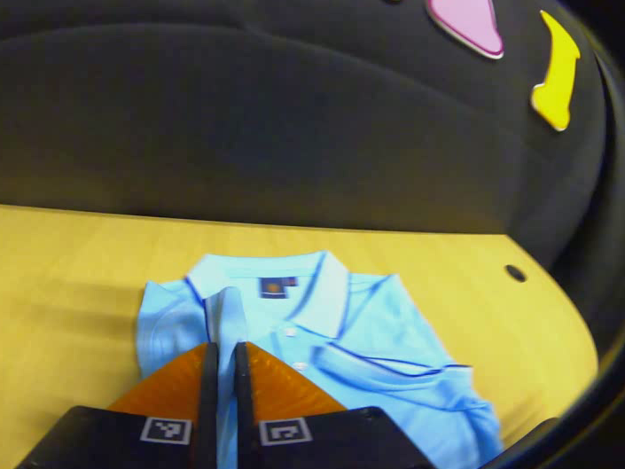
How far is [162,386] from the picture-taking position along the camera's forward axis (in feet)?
0.267

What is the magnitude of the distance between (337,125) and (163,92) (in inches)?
6.24

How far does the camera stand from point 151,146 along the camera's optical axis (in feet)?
0.696

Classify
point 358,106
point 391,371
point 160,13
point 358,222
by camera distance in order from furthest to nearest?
point 358,222, point 358,106, point 391,371, point 160,13

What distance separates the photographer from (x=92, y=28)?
107 millimetres

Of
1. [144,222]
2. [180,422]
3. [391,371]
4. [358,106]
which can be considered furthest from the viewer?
[144,222]

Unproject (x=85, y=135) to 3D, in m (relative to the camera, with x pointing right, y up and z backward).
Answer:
(-0.200, 0.104, -0.177)

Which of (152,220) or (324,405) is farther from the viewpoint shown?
(152,220)

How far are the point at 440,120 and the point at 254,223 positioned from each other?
0.850 feet

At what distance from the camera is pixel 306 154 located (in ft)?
0.864

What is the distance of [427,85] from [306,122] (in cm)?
13.9

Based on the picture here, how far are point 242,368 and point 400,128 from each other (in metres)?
0.271

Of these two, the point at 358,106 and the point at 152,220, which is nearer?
the point at 358,106

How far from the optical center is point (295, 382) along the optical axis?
10.1cm

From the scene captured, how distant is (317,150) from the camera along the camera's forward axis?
10.33 inches

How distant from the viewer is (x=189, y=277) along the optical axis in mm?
248

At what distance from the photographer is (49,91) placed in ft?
0.422

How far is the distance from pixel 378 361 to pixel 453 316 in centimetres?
13.0

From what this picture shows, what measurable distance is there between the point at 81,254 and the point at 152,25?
0.252m

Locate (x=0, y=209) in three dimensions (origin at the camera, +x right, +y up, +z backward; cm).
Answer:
(-40.3, 2.9, -19.5)

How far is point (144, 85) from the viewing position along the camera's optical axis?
165mm

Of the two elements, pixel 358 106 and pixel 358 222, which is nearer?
pixel 358 106

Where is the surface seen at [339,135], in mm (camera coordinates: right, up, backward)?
(30, 105, -254)
